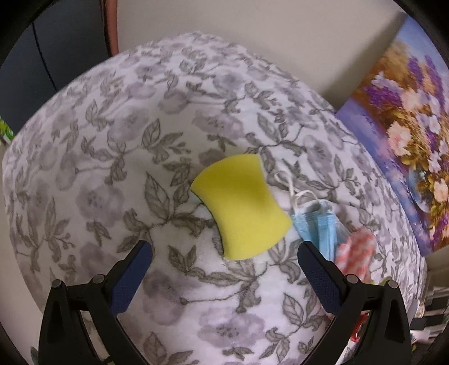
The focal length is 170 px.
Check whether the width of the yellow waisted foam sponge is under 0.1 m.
Yes.
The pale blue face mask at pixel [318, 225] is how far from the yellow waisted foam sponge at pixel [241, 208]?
0.100 m.
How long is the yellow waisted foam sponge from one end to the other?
0.100 m.
